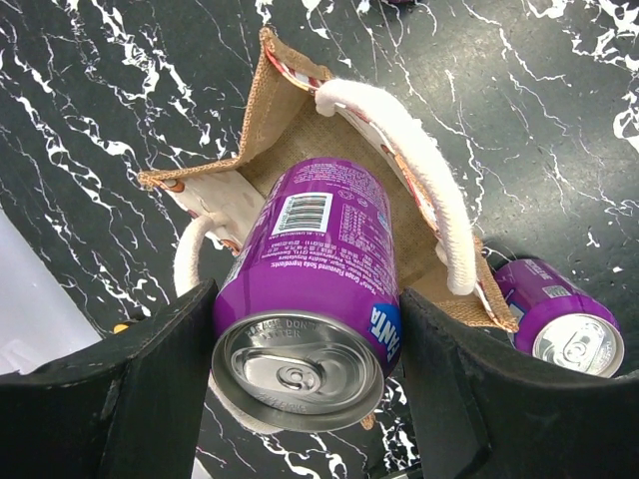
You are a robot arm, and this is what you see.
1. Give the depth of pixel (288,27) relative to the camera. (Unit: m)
0.350 metres
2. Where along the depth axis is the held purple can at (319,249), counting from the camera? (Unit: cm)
12.2 centimetres
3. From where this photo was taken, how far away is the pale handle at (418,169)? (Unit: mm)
120 millimetres
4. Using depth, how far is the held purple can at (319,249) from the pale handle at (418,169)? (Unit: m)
0.039 metres
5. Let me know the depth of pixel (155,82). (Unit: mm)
387 millimetres
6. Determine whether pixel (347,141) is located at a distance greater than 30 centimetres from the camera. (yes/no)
yes
